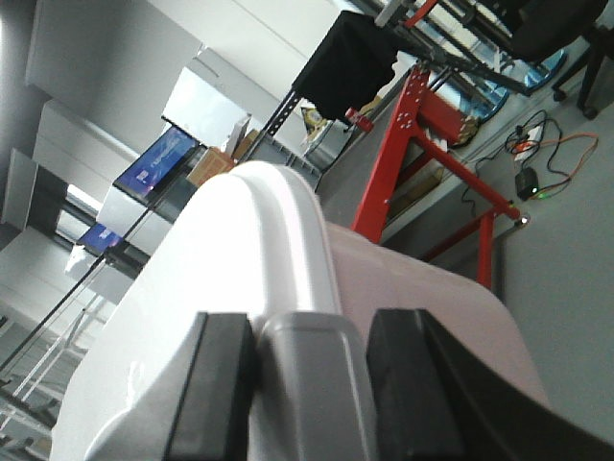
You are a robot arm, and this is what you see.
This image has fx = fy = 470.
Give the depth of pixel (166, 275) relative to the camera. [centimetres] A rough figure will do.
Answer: It's 23 centimetres away.
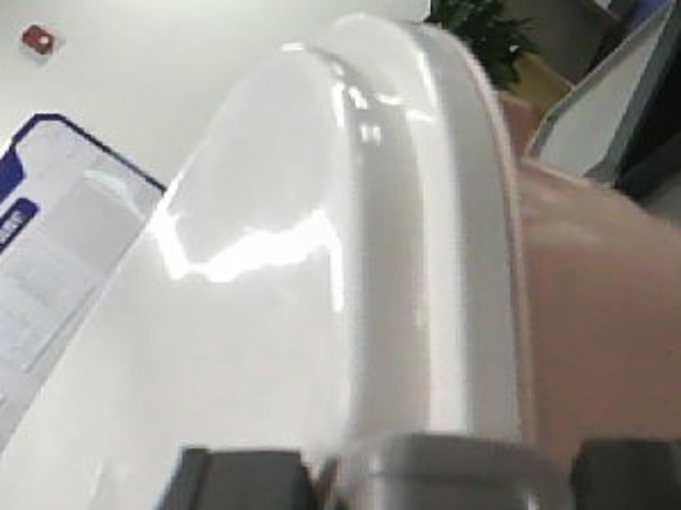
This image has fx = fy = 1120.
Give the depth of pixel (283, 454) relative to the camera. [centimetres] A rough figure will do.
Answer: It's 11 centimetres away.
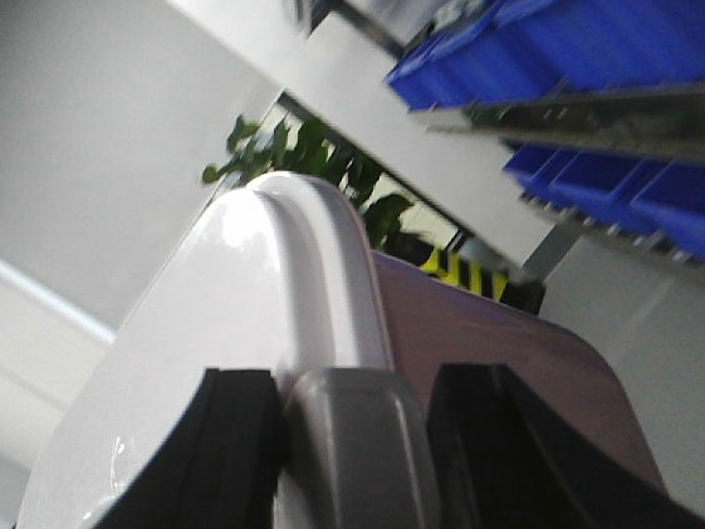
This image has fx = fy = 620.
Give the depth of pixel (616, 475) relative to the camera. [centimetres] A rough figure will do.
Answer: It's 8 centimetres away.
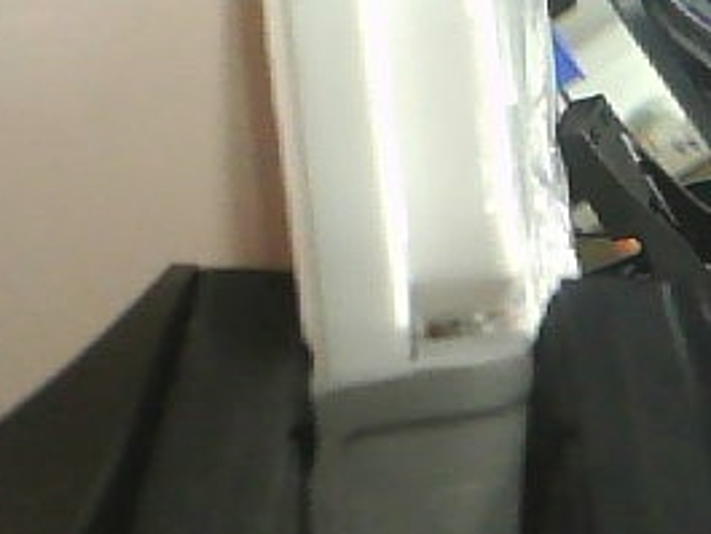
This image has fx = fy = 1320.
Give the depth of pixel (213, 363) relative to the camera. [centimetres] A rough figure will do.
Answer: It's 10 centimetres away.
